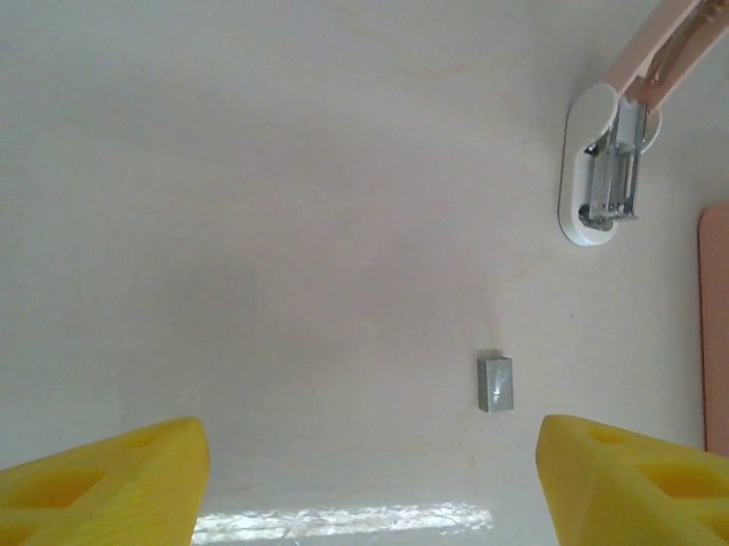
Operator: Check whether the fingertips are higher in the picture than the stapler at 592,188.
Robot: No.
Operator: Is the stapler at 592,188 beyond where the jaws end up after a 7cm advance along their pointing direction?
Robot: yes
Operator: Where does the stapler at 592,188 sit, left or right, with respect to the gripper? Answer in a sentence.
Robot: To bring the tool in line with the stapler at 592,188, nudge it right.
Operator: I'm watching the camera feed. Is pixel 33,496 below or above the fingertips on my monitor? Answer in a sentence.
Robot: In the image, pixel 33,496 is below the fingertips.
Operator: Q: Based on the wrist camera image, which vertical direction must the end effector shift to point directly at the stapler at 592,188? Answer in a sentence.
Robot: As shown by the wrist cam, the gripper reaches the stapler at 592,188 in aim by moving up.
